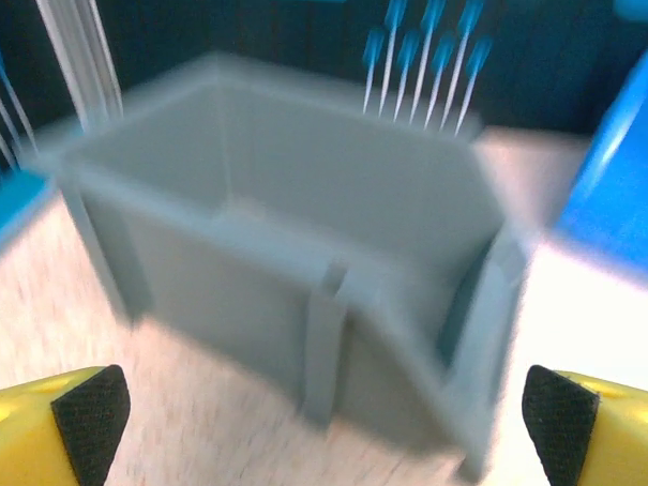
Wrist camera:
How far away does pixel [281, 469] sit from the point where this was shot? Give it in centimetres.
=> About 20.9 centimeters.
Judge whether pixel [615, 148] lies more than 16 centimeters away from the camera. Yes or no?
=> Yes.
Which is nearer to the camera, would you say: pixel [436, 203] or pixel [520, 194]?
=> Pixel [436, 203].
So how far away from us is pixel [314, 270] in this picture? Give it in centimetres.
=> About 15.4 centimeters.
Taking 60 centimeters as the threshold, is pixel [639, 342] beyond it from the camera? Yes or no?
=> No.
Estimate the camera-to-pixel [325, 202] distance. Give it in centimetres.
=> About 30.9 centimeters.
